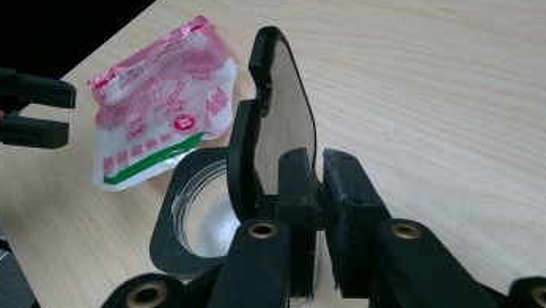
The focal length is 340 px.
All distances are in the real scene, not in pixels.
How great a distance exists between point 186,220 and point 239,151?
0.382ft

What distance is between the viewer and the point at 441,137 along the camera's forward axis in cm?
25.2

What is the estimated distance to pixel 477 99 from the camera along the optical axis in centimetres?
26.0

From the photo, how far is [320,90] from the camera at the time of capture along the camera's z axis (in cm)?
31.6

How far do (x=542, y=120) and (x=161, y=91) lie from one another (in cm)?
32.7

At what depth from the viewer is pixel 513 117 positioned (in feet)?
0.80

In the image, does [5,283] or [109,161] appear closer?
[109,161]

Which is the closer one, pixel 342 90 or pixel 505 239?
pixel 505 239

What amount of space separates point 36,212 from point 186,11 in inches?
12.04

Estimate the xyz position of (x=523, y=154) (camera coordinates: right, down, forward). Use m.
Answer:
(0.172, 0.000, 0.226)

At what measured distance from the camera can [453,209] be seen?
22.1 centimetres

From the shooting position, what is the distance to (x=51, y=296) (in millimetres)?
281

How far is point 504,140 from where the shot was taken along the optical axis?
23.6 cm

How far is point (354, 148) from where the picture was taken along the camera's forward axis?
270 mm

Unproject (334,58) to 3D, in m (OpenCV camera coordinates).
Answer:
(0.061, -0.093, 0.333)

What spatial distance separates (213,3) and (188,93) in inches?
8.06

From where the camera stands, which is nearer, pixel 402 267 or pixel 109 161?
pixel 402 267

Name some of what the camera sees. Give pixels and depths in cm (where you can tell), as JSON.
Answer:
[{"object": "lid", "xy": [280, 115]}, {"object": "jar", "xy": [189, 216], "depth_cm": 20.0}]
